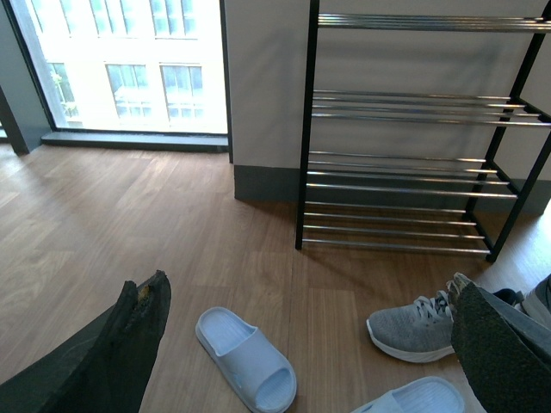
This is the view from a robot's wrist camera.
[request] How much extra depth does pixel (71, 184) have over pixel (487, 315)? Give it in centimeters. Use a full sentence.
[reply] The depth gap between pixel (487, 315) and the farther pixel (71, 184) is 113.3 centimetres.
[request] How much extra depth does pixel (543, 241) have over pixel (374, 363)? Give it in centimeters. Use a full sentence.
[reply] The depth gap between pixel (374, 363) and the farther pixel (543, 241) is 26.3 centimetres.
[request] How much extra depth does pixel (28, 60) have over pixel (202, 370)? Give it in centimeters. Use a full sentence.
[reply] The depth gap between pixel (202, 370) and the farther pixel (28, 60) is 82.0 centimetres.
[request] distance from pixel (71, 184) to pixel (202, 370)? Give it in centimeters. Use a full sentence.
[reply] The segment joining pixel (71, 184) and pixel (202, 370) has a length of 92.3 centimetres.
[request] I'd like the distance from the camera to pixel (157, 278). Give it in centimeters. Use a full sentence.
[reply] From the look of it, pixel (157, 278) is 9.2 centimetres from the camera.
